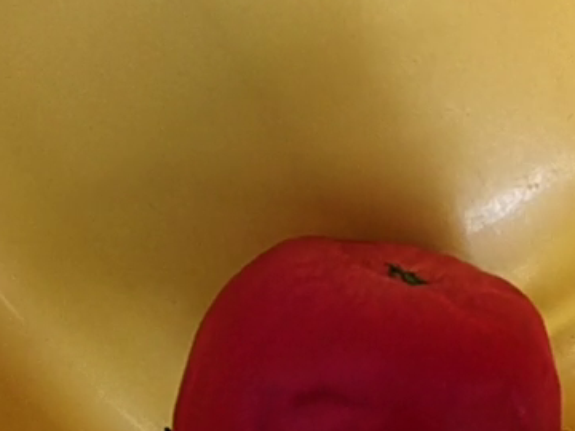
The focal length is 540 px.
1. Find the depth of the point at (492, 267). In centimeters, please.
12.1 cm
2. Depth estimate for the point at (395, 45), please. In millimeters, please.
103 mm
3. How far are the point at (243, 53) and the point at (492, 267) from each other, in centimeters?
7.5 cm
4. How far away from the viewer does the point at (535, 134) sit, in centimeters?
10.8 cm
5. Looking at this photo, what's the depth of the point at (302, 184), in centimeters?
11.6 cm
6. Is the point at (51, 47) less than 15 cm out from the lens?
yes
